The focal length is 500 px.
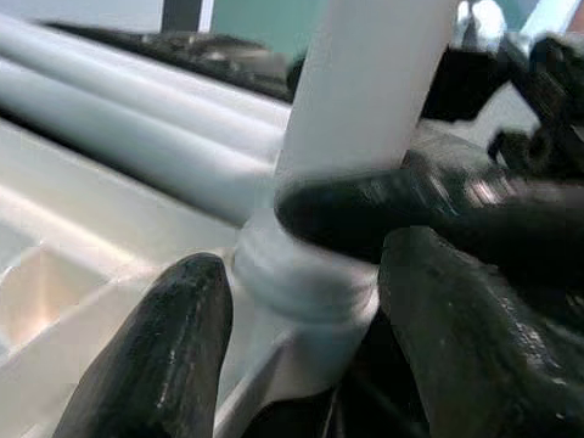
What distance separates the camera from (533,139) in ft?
0.465

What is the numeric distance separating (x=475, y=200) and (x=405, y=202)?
0.57 inches

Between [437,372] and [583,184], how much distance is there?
7.3 centimetres

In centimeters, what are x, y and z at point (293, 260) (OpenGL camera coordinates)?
(0.0, -1.1, -13.3)

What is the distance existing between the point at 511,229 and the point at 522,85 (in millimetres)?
58

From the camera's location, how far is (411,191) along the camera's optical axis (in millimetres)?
104

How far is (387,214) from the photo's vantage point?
10.4 cm

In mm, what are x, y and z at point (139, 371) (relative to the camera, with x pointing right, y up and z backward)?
(-19, -19, -61)

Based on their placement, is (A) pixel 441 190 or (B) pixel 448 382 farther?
(A) pixel 441 190

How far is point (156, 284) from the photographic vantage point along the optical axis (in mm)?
83

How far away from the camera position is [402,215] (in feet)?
0.339

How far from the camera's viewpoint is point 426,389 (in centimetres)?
7.9

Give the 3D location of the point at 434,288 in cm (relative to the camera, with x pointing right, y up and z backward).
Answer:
(2.2, -1.1, -7.8)

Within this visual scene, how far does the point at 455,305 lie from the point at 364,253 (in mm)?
36

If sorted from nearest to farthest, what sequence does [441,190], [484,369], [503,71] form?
[484,369] → [441,190] → [503,71]

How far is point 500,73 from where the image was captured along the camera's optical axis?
0.151 metres

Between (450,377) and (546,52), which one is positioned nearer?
(450,377)

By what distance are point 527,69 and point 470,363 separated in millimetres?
104

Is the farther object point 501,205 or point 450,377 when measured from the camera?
point 501,205

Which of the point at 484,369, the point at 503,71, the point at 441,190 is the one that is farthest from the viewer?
the point at 503,71

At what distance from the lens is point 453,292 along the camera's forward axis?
7.4 cm

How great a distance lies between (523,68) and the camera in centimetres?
14.2
